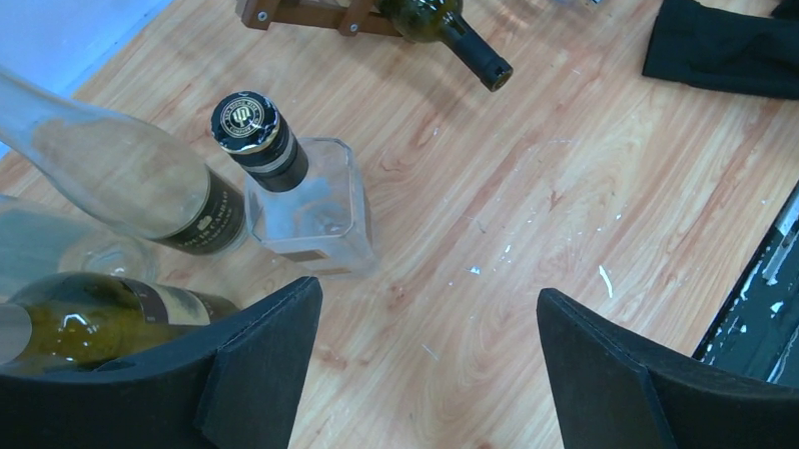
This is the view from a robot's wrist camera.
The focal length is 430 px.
Query: To slide the labelled bottle @ (x=122, y=168) away from the green wine bottle @ (x=423, y=13), which way do I push it, right or left, from the camera's view?
Result: left
Query: To switch this shot from landscape to portrait, suppose you rotate it a quarter turn to the left, counterclockwise. Would the labelled bottle @ (x=122, y=168) then sit below or above the green wine bottle @ (x=423, y=13)?
Result: below
